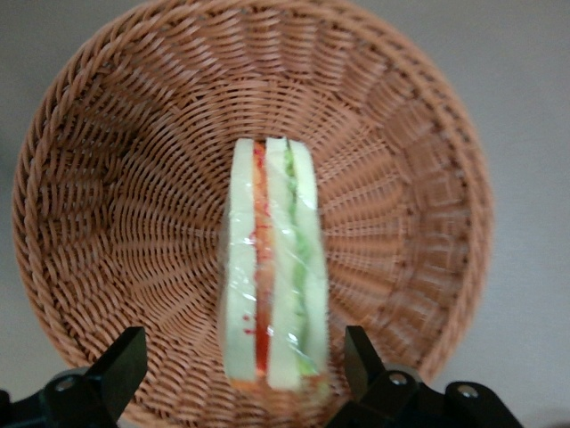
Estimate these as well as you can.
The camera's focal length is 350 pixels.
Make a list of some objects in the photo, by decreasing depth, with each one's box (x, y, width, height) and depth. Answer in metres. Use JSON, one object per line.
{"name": "brown wicker basket", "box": [13, 0, 479, 427], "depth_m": 0.250}
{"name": "wrapped sandwich", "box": [219, 138, 110, 253], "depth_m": 0.149}

